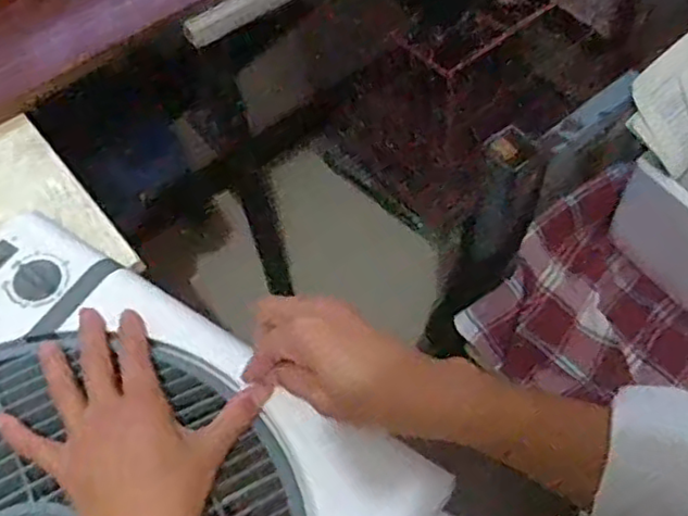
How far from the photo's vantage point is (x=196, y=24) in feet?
2.430

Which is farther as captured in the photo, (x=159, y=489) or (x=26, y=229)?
(x=26, y=229)

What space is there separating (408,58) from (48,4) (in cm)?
53.5

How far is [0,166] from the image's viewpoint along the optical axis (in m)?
0.667

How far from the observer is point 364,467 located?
0.490 metres

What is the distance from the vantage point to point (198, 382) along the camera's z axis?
511 mm

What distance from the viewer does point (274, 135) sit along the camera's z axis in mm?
1291

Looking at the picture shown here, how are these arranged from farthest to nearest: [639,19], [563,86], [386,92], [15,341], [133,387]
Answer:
[563,86] → [639,19] → [386,92] → [15,341] → [133,387]

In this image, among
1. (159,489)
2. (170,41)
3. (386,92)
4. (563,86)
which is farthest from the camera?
(563,86)

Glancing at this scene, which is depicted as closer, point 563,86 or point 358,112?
point 358,112

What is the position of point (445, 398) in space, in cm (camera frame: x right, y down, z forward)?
(6.4, 8.8, 43.4)

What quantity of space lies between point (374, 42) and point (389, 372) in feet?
2.670

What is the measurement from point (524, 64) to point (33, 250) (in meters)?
1.135

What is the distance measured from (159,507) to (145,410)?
0.223ft

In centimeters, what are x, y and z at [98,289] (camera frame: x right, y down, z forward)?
(-17.9, 2.3, 54.3)

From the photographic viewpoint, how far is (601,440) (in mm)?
411

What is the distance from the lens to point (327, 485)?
483 millimetres

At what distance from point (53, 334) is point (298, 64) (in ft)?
2.624

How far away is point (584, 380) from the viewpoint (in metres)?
0.739

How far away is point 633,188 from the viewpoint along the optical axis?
821 mm

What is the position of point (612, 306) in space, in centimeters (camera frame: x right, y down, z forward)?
(32.1, 5.9, 80.6)

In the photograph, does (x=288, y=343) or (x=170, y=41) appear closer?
(x=288, y=343)

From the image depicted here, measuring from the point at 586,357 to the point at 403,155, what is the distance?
23.55 inches
